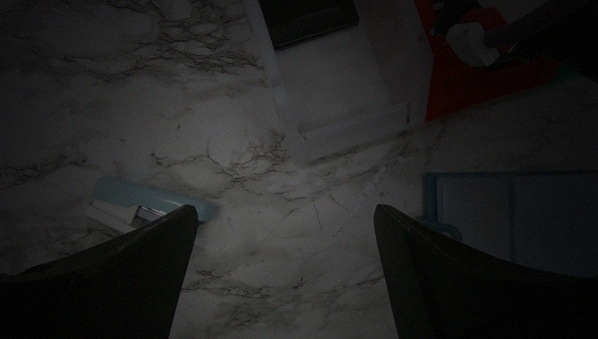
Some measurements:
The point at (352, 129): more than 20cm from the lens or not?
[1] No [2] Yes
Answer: 2
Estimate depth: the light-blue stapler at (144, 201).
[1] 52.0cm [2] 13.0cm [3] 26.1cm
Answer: 3
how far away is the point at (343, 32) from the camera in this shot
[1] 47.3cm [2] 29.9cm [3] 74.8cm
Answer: 2
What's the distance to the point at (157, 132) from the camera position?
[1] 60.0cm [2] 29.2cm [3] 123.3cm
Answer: 2
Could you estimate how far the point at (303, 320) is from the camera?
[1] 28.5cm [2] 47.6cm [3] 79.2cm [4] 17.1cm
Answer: 1
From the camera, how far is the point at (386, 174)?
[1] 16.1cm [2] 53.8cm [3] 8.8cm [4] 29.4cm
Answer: 4
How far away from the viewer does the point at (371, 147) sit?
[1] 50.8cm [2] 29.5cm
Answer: 2
